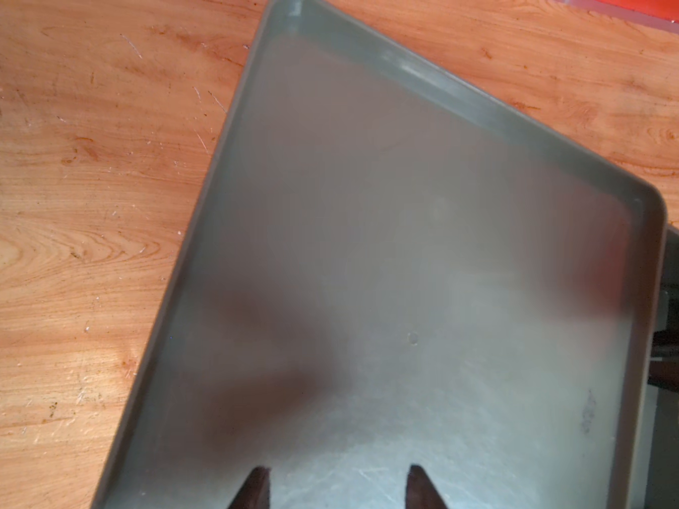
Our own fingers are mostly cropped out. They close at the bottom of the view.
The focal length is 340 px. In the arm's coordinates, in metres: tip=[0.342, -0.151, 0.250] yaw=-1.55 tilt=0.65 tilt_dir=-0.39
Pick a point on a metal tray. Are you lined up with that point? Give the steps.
Metal tray: pixel (407, 309)
Spot straight below the gripper: (313, 452)
Gap right in the image ≈ 0.035 m
Gap up in the image ≈ 0.048 m
Image right, in the arm's axes = (cos(yaw), sin(yaw)) = (cos(-1.55), sin(-1.55)) = (0.021, -1.000)
Image up, in the arm's axes = (-sin(yaw), cos(yaw)) = (1.000, 0.021)
Move = gap right × image right + gap up × image up = 0.035 × (0.021, -1.000) + 0.048 × (1.000, 0.021) = (0.049, -0.034) m
Target = tip + move = (0.342, -0.151) + (0.049, -0.034) = (0.391, -0.185) m
Distance to move = √(0.049² + (-0.034)²) = 0.060 m
Lined up (within 0.02 m)? 0.060 ≥ 0.02, so no
